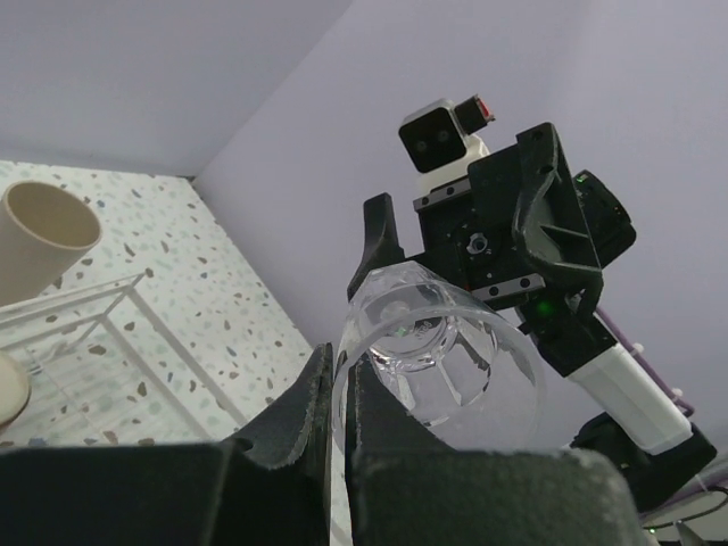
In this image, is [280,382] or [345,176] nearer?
[280,382]

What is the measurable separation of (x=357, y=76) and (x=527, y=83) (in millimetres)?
313

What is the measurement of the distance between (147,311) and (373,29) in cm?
66.2

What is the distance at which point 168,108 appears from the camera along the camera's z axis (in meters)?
0.74

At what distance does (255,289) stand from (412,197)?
0.35m

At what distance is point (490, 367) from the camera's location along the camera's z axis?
164mm

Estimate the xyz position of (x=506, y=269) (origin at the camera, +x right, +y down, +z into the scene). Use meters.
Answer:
(0.089, -0.005, 0.291)

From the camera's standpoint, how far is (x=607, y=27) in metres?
0.71

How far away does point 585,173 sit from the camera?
1.108 feet

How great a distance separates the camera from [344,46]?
2.793 feet

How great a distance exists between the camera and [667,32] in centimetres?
68.3

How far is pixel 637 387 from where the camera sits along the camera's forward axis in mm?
421

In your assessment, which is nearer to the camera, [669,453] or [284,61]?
[669,453]

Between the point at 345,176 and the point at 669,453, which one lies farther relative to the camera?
the point at 345,176

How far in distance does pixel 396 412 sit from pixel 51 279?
0.50 m

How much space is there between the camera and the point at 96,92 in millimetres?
621

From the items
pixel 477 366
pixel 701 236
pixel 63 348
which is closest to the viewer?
pixel 477 366

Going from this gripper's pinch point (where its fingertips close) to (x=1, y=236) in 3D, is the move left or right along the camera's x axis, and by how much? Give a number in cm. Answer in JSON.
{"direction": "left", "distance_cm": 33.1}

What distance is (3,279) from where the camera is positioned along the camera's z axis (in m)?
0.43

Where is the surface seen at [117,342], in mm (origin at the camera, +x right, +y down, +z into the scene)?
(-318, 83, 551)

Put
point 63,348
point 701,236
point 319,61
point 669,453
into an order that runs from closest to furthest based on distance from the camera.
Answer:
point 669,453 < point 63,348 < point 701,236 < point 319,61

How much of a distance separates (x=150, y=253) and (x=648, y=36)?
0.86 metres

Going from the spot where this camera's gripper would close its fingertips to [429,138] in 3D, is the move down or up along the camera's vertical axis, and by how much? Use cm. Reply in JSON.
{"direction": "up", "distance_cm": 12.7}

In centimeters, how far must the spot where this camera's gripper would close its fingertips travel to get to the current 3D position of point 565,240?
15.7

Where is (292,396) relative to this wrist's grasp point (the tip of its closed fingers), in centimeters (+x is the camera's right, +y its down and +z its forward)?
(-0.9, 0.2, -5.0)

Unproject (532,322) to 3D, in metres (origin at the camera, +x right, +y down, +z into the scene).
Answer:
(0.139, 0.040, 0.382)

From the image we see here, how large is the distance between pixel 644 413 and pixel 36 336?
63.2cm
